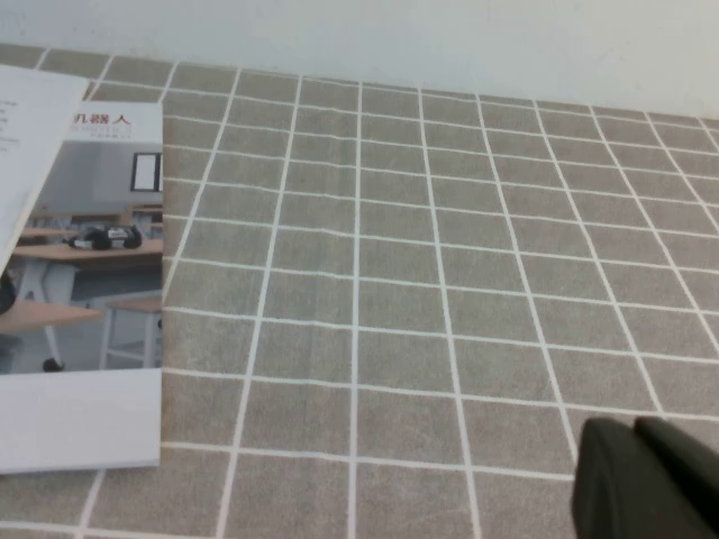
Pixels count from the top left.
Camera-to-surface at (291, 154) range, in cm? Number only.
47.9
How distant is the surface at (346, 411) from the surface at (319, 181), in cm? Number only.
19.5
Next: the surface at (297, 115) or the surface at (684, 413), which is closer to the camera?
surface at (684, 413)
